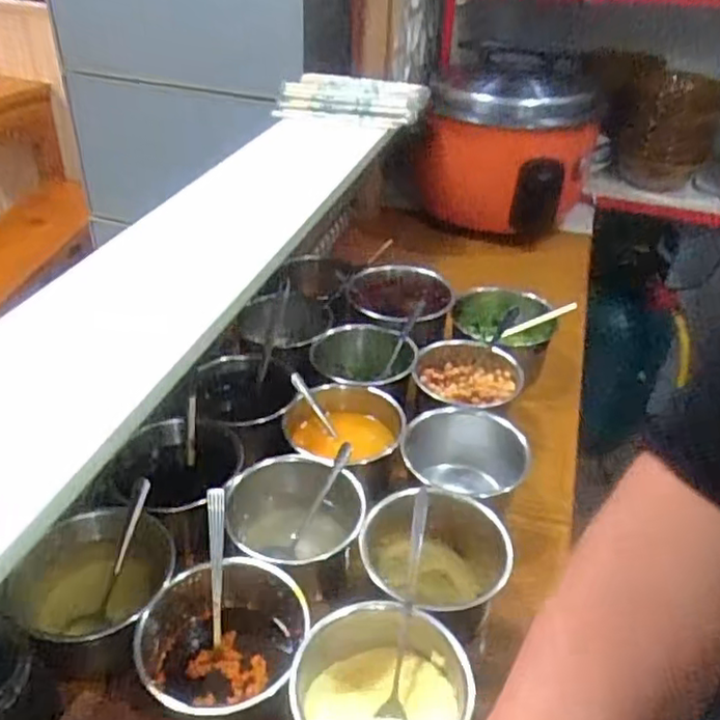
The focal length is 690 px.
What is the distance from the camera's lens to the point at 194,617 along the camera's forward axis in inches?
23.41

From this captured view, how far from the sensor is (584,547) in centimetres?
36.3

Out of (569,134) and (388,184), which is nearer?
(569,134)

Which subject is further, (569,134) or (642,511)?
(569,134)

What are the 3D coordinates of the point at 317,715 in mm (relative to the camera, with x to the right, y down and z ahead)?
(-33, 276, 531)

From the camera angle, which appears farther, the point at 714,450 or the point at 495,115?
the point at 714,450

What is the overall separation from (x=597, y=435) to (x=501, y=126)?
34.67 inches

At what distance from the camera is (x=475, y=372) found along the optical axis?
2.822 ft

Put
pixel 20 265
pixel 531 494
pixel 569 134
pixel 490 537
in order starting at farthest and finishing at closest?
1. pixel 20 265
2. pixel 569 134
3. pixel 531 494
4. pixel 490 537

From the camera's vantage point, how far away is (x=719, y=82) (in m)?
1.360

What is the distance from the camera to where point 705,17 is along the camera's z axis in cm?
132.7

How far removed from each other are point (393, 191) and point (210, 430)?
78.0 centimetres

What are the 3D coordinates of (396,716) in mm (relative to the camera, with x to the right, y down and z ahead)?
(29, 280, 538)

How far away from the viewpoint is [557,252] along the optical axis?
4.020 ft

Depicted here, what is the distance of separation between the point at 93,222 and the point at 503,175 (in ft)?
3.133

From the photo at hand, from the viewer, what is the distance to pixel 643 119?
1384 millimetres

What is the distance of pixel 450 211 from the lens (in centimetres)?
146.6

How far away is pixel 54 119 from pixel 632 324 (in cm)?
174.3

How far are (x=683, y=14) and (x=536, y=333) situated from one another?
846 millimetres

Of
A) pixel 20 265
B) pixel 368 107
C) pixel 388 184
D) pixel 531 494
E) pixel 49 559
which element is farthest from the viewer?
pixel 20 265

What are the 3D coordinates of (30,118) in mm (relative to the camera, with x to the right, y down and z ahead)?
(-993, -727, 2066)

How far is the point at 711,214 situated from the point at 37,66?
1.880 meters

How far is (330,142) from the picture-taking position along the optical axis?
3.461 feet
